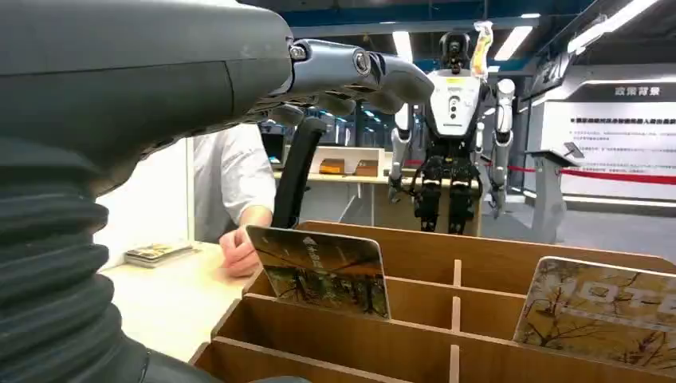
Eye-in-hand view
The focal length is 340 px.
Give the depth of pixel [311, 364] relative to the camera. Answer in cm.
Roughly 14.0 cm.

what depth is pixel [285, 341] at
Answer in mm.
Estimated at 175 mm.

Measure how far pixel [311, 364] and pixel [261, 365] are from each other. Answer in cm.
Close to 2.5 cm.

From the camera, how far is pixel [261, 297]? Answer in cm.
Depth: 17.8 cm.

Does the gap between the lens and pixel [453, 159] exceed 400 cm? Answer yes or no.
no

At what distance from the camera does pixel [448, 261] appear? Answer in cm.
The camera is 19.6 cm from pixel [448, 261].

